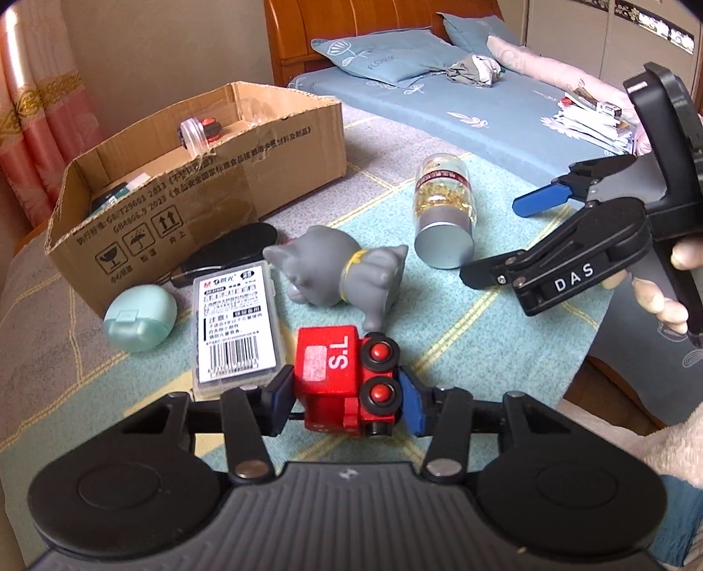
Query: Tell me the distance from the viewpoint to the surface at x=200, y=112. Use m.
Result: That's 0.364 m.
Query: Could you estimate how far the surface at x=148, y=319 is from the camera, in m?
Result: Depth: 0.178 m.
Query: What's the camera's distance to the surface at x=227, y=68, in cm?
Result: 100.2 cm from the camera.
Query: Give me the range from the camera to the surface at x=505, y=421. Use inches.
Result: Looks like 3.1 in.
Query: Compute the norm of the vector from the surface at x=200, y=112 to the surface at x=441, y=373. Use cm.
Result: Close to 43.2 cm.
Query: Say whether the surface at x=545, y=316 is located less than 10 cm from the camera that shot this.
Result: No
